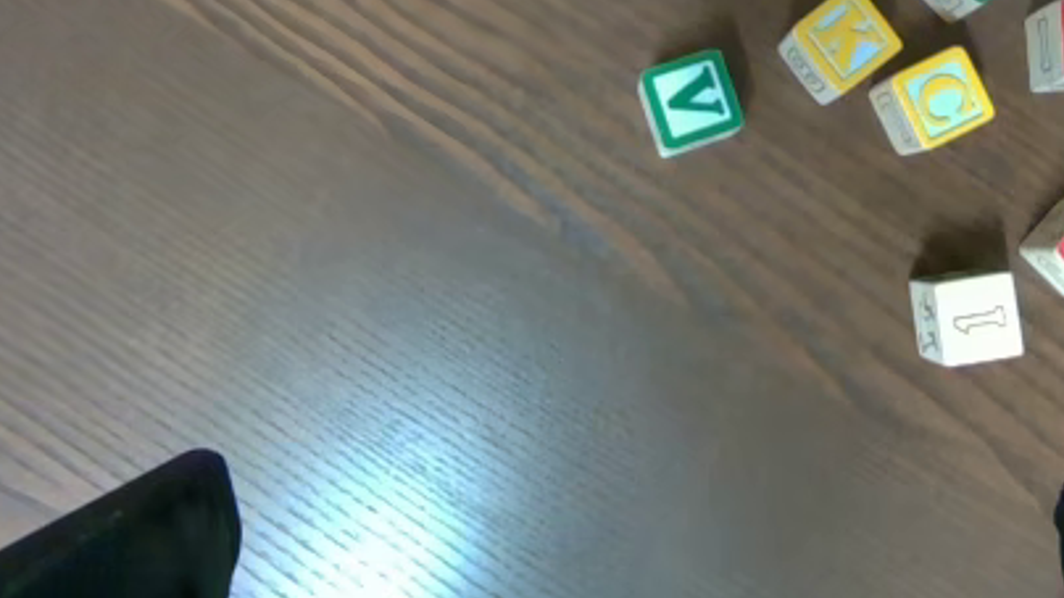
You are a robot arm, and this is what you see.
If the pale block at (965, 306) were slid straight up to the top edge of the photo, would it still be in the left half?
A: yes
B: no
B: no
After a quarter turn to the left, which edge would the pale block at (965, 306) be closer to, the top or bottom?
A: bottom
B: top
B: top
